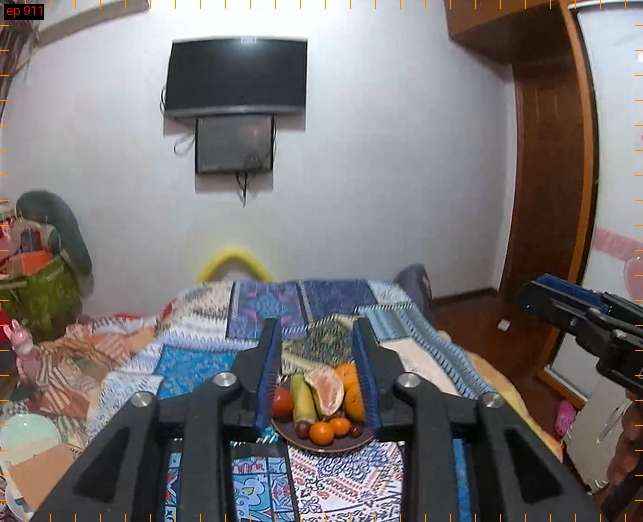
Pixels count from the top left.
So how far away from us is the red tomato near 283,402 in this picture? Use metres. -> 0.40 metres
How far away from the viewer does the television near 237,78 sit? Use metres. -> 1.15 metres
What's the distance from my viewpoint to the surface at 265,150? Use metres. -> 1.31 metres
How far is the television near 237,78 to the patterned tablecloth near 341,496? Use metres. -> 1.56 metres
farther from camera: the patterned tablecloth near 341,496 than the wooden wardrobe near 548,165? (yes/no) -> no
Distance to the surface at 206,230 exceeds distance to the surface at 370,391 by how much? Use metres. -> 1.33 metres
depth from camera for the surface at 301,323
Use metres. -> 0.72 metres
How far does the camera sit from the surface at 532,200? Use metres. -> 1.67 metres
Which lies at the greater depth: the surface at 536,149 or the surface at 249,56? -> the surface at 536,149
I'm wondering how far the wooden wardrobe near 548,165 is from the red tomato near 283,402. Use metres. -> 2.20 metres
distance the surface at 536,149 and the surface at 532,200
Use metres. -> 0.40 metres
